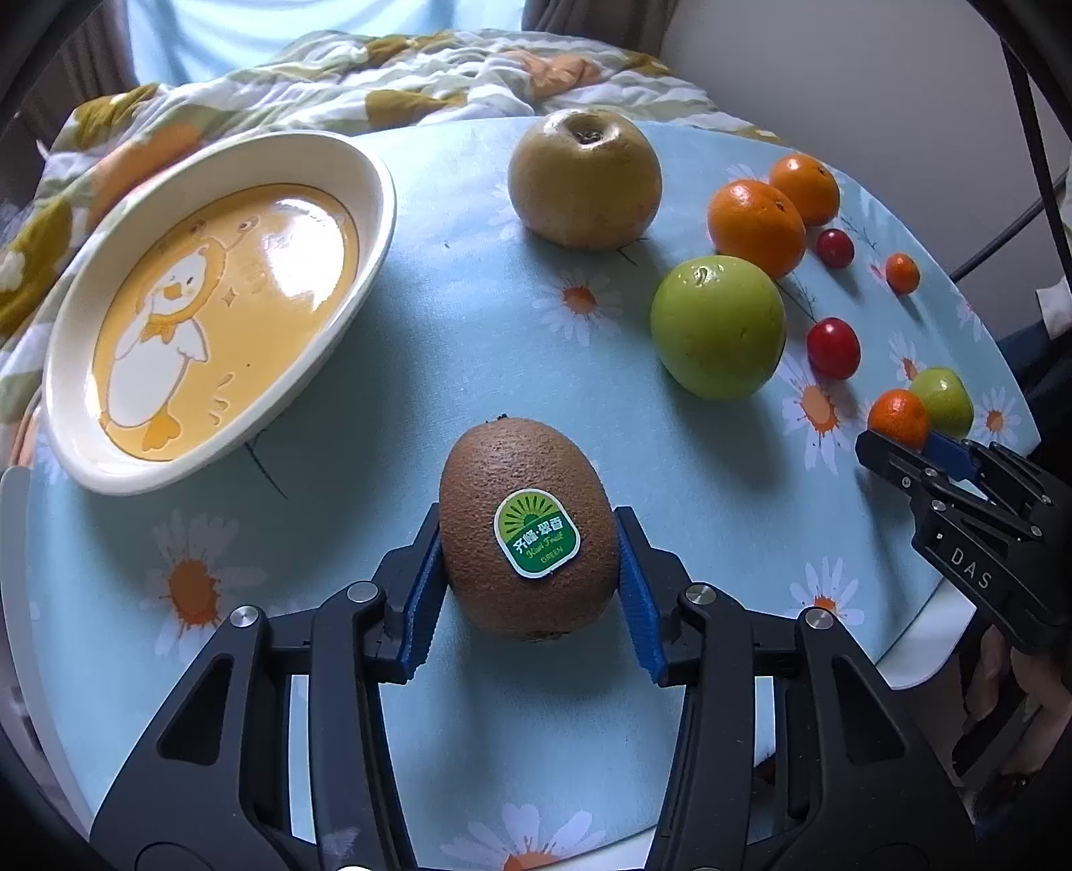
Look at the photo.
1. Any idea how wide the brown kiwi is (m)? Reply in plain English.
Somewhere near 0.043 meters.
2. If I drew a straight line from the brown pear at (585, 181) to the green apple at (719, 327), how long would it be (m)? Reply in plain English.
Approximately 0.079 meters.
3. Which object lies further away from the lens, the brown kiwi or the green apple? Reply in plain English.
Probably the green apple.
